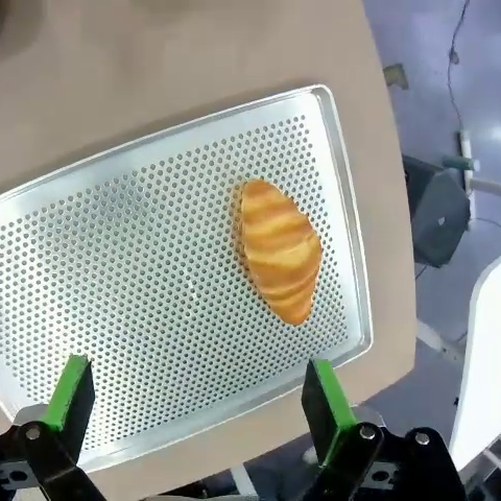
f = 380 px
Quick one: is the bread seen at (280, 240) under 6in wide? yes
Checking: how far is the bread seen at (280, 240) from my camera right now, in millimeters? 307mm
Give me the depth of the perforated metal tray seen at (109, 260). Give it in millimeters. 321mm
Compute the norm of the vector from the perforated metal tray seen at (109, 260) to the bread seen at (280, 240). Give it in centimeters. 14.6cm
